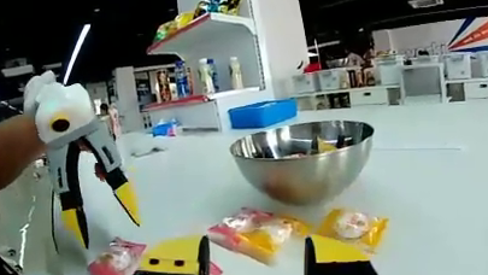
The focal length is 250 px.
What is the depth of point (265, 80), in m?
1.341
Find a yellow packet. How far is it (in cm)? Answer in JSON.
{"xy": [350, 226], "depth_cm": 22.8}
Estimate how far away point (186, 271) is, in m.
0.065
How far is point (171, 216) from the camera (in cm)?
34.8
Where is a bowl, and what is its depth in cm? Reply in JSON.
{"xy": [301, 163], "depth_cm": 25.7}
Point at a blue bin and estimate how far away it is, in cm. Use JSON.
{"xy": [257, 115], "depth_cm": 102.1}
